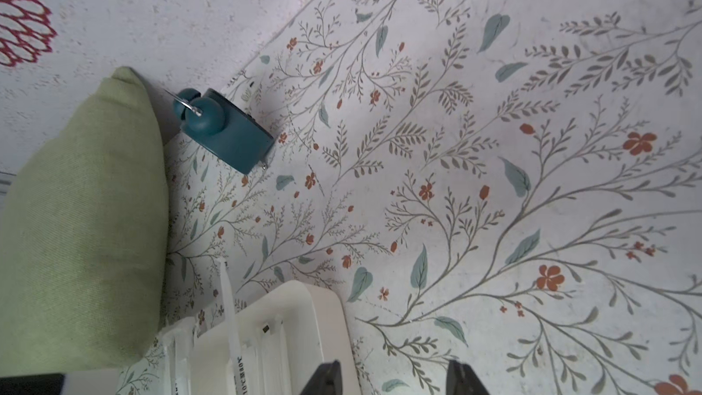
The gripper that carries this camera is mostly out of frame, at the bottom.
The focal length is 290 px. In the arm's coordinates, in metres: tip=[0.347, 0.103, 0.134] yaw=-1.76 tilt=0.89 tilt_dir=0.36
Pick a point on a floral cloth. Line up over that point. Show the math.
Floral cloth: at (538, 182)
Where the gripper would land: (496, 341)
Offset right in the picture ~ 0.036 m
Offset up in the picture ~ 0.098 m
Picture right, in the arm's axes = (cos(yaw), sin(yaw)) = (cos(-1.76), sin(-1.76)) = (-0.188, -0.982)
Picture up, in the arm's axes = (-sin(yaw), cos(yaw)) = (0.982, -0.188)
Move = offset right * picture right + offset up * picture up = 0.036 * (-0.188, -0.982) + 0.098 * (0.982, -0.188) = (0.089, -0.054) m
Goal = tip + move = (0.347, 0.103) + (0.089, -0.054) = (0.436, 0.049) m
Length of the move = sqrt(0.089**2 + (-0.054)**2) = 0.104 m
Lined up to begin with (within 0.02 m)? 0.104 >= 0.02, so no
